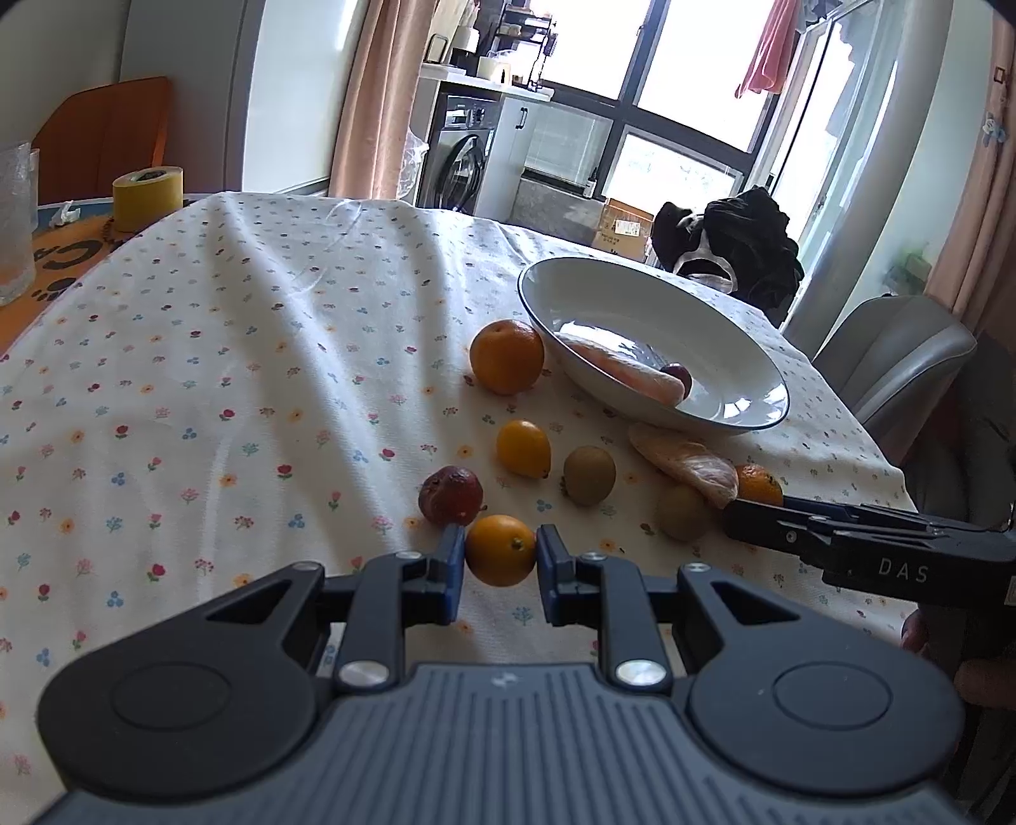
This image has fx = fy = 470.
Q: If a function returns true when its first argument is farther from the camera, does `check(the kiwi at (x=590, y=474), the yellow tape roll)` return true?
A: No
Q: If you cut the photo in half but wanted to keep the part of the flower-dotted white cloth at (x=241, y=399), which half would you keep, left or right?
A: Left
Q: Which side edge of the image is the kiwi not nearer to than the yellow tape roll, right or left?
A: Left
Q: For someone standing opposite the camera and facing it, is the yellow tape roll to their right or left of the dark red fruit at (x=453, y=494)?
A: Right
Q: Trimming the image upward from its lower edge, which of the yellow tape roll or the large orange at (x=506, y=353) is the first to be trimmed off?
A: The large orange
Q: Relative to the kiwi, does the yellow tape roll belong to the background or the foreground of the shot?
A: The background
